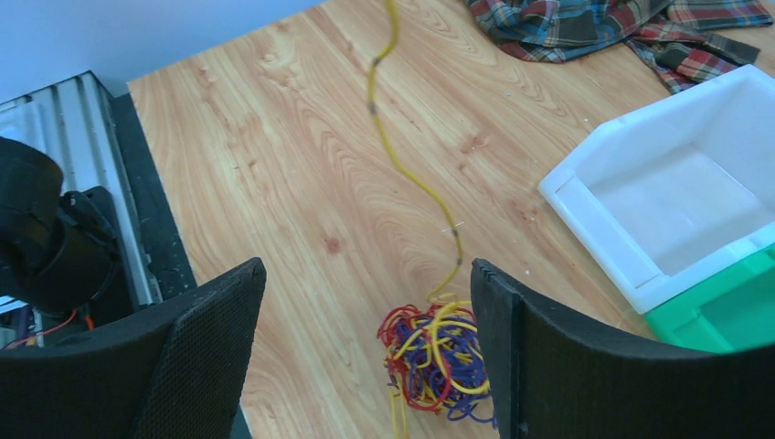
How far left or right of the fingertips is the plaid cloth located at [547, 31]? Roughly is fine. Spell it out.
Answer: One hundred eighty-six millimetres to the right
What is the projected distance from the fingertips to the white plastic bin located at [657, 191] along the approach direction? Roughly is fine. Spell it out.
Answer: One hundred fifty-seven millimetres
What distance along the pointing axis separates the jaws from the plaid cloth located at [547, 31]? Roughly is fine. Spell it out.
Answer: Three hundred fifty-six millimetres
